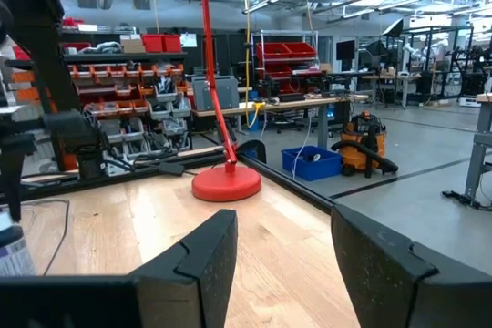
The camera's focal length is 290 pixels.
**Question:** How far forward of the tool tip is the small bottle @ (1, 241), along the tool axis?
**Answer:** 12.4 cm.

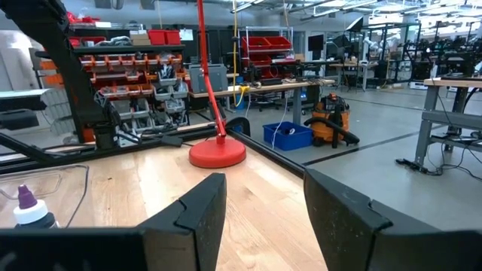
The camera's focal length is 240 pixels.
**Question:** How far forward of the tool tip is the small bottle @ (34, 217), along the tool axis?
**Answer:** 11.7 cm.

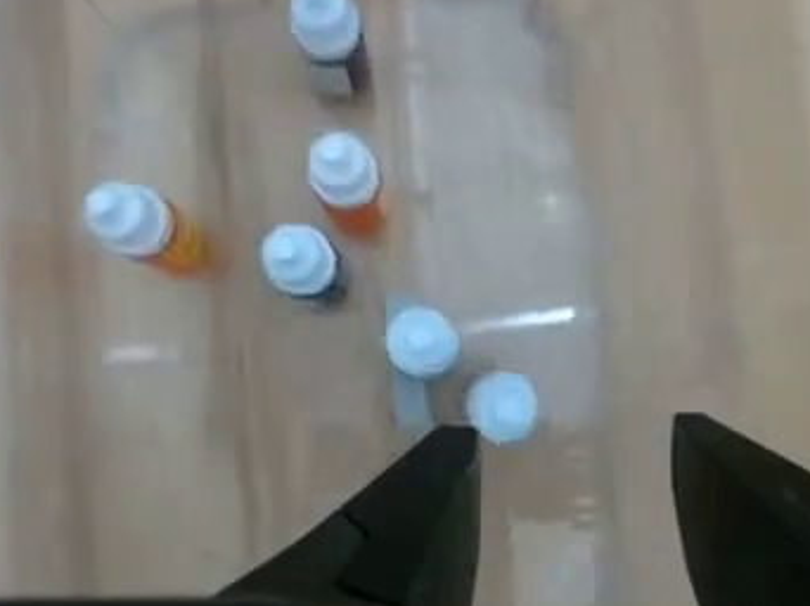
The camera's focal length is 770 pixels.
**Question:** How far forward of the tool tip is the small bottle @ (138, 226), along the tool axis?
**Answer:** 8.8 cm.

